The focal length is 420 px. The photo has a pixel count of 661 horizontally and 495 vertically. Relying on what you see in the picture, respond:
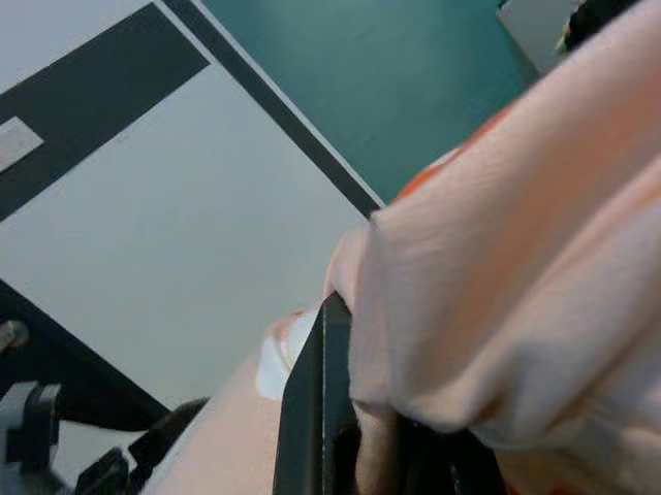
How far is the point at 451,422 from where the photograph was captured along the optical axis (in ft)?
0.206

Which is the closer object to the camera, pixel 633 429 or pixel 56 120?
pixel 633 429

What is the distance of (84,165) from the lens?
3.136 ft

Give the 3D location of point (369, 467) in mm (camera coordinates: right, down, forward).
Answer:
(6, 33, 62)

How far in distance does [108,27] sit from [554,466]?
121.9 centimetres

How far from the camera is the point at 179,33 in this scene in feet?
3.487

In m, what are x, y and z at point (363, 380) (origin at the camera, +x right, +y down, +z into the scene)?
(0.005, 0.022, 0.067)

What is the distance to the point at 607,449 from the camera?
0.218 ft

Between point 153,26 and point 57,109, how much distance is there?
0.311 m

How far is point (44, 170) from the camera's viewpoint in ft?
3.014

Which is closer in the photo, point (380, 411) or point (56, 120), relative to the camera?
point (380, 411)

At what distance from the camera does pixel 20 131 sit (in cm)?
91.1

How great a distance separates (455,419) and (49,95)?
1.145 meters

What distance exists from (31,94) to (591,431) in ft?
3.819

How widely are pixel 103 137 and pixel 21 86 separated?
0.188 meters

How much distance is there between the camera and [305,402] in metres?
0.069

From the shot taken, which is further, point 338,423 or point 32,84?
point 32,84

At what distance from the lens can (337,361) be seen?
74 millimetres

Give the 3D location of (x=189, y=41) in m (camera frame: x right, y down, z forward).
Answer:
(-0.360, -0.513, 1.073)

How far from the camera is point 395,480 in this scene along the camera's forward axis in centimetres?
6.2
